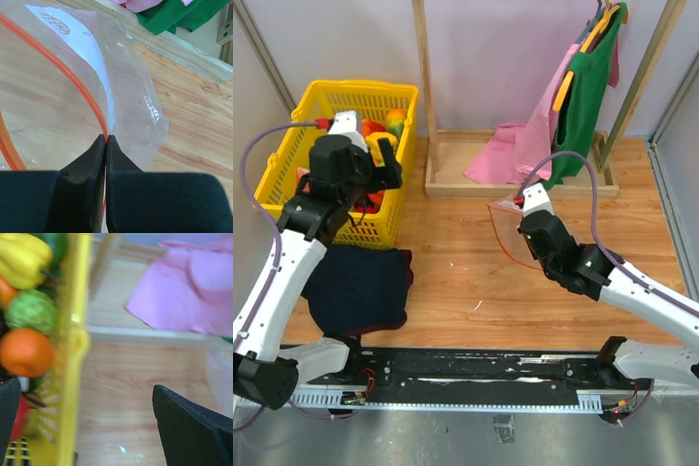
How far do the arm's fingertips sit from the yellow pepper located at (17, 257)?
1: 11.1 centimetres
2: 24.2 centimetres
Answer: 2
